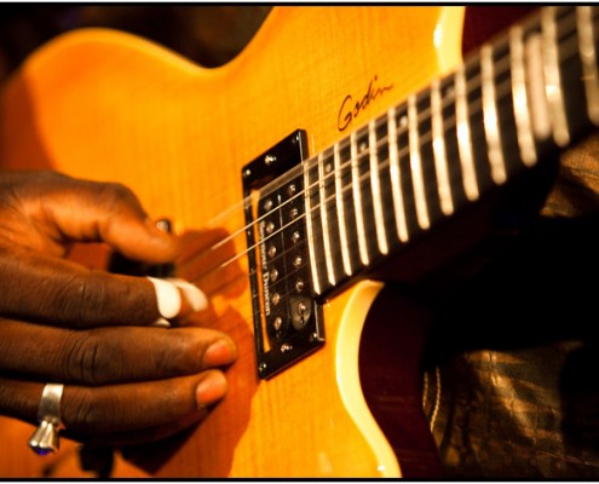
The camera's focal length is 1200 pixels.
range the silver ring located at (49, 421) to the point at (53, 209) ... 8.5 cm.
depth to the silver ring ... 44.0 cm.
the point at (98, 232) z-depth ... 46.8 cm.
lens-to-point at (326, 76) distance ... 42.8 cm.
depth to the point at (45, 399) ... 44.0 cm.
